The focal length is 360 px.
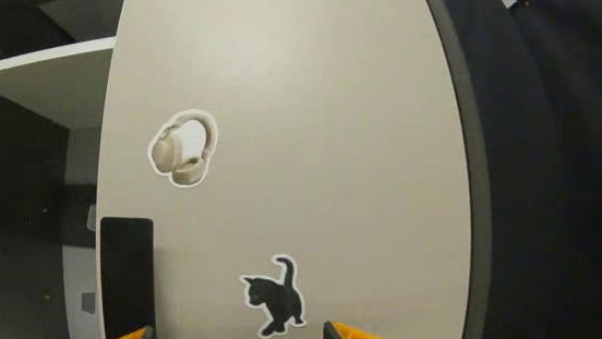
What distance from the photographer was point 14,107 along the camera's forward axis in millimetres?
359

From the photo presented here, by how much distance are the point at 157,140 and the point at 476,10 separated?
3.153 ft

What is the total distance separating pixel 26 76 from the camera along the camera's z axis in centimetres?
29.1

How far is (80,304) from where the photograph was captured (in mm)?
500

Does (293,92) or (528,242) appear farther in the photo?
(528,242)

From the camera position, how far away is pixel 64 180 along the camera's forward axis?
0.515 m

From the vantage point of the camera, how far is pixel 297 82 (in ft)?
0.750

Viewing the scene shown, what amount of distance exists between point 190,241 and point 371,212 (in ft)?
0.376

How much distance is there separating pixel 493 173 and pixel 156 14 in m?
0.731

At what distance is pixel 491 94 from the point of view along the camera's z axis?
73.6 cm

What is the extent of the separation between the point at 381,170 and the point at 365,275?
0.075 m

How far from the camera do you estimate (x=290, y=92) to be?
227 millimetres

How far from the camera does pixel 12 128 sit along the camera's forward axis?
35.9 centimetres

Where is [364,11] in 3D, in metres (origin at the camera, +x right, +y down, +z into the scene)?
(0.055, -0.138, 0.245)

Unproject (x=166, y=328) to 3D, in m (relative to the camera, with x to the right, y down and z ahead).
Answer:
(-0.082, 0.118, 0.191)

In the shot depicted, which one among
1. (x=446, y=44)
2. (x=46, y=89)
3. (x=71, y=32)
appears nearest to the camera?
(x=446, y=44)

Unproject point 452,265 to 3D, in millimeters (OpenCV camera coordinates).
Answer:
(105, 72, 213)

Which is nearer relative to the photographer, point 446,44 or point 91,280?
point 446,44

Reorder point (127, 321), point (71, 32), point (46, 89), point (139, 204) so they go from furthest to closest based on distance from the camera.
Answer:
point (71, 32) > point (46, 89) > point (139, 204) > point (127, 321)

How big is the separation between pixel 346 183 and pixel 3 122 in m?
0.446

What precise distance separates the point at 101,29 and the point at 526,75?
3.190 feet

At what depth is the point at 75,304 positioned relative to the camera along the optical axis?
1.634ft

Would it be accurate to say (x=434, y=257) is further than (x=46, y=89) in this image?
No
